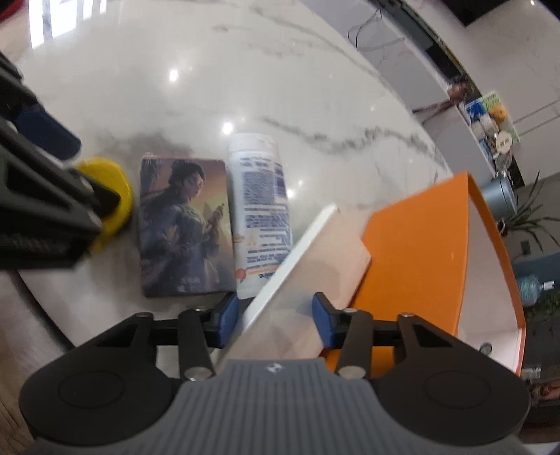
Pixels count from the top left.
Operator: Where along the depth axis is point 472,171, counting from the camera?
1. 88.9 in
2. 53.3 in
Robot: 2
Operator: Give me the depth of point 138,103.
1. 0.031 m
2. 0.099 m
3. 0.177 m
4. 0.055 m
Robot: 3
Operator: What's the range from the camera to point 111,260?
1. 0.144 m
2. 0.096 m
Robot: 1
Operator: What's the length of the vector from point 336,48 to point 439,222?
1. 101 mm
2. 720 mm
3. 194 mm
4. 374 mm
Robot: 4
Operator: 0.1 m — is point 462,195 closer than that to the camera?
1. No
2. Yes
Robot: 1
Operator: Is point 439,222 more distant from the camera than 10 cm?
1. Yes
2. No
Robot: 1
